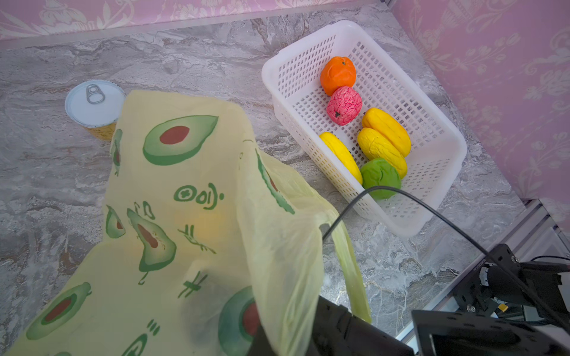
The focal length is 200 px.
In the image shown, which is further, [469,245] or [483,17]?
[483,17]

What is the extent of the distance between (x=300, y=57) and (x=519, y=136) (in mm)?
634

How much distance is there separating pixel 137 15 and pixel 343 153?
1.646 ft

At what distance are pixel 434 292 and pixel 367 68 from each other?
450 mm

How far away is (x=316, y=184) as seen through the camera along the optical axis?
0.406 m

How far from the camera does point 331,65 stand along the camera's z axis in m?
0.421

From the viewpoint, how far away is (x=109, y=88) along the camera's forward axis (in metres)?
0.302

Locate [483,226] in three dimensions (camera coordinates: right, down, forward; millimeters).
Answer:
(475, 114, 473)

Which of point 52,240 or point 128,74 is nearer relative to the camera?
point 52,240

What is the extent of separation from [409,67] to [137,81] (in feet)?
2.279

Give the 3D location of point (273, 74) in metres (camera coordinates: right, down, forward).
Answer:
(-0.016, -0.161, 0.342)

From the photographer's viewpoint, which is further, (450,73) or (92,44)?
(450,73)

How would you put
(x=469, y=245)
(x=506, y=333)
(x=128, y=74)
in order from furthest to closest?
1. (x=469, y=245)
2. (x=128, y=74)
3. (x=506, y=333)

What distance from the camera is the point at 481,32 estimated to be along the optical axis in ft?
1.753

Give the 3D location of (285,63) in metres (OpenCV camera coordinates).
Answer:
(0.004, -0.185, 0.355)

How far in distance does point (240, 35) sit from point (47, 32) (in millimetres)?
358

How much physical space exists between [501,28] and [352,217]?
599mm

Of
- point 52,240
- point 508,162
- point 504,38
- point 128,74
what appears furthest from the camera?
point 508,162

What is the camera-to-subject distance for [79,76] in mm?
357

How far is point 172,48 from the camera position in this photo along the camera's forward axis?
1.374 ft

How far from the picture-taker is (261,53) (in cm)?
47.3

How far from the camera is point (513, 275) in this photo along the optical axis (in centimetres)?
37.3

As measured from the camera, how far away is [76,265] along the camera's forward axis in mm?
277
